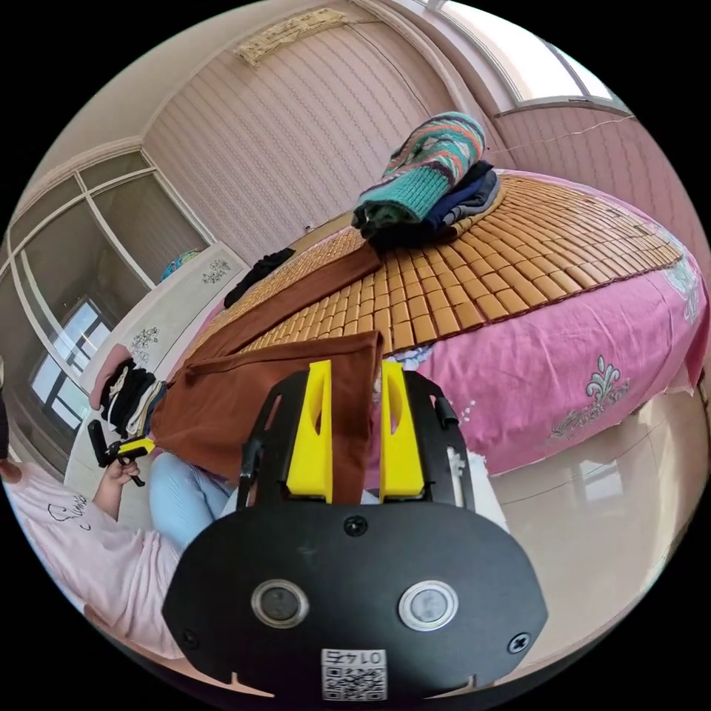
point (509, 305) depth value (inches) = 7
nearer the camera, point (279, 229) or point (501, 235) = point (501, 235)
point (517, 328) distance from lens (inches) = 6
